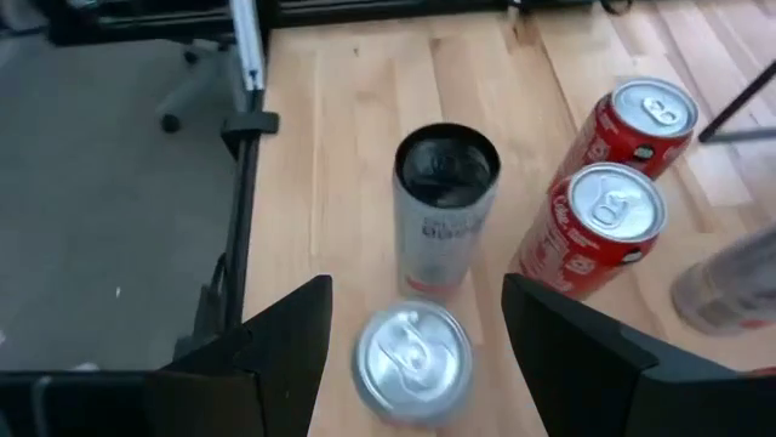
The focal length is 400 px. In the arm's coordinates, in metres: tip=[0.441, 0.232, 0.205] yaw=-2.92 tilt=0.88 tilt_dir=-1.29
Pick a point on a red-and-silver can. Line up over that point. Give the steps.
Red-and-silver can: pixel (599, 222)
Where the gripper would land: (419, 354)
Gap right in the picture ≈ 0.104 m
Gap up in the picture ≈ 0.071 m
Picture right, in the arm's axes = (cos(yaw), sin(yaw)) = (cos(-2.92), sin(-2.92)) = (-0.976, -0.220)
Picture up, in the arm's axes = (-sin(yaw), cos(yaw)) = (0.220, -0.976)
Move = gap right * picture right + gap up * picture up = 0.104 * (-0.976, -0.220) + 0.071 * (0.220, -0.976) = (-0.086, -0.092) m
Target = tip + move = (0.441, 0.232) + (-0.086, -0.092) = (0.355, 0.140) m
Length of the move = sqrt((-0.086)^2 + (-0.092)^2) = 0.126 m
Lined up before moving (within 0.02 m)? 0.126 >= 0.02, so no
